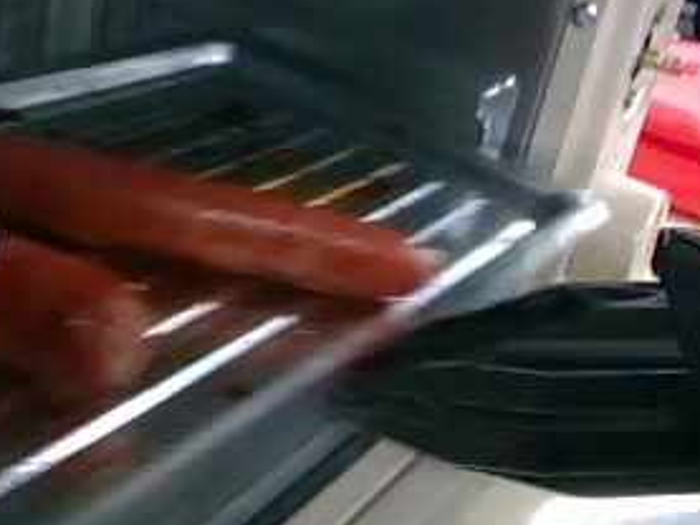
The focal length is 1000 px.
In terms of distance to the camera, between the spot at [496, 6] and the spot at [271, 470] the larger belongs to the spot at [496, 6].
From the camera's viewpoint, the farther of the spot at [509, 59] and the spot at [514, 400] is the spot at [509, 59].
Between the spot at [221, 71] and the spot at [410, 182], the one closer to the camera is the spot at [410, 182].
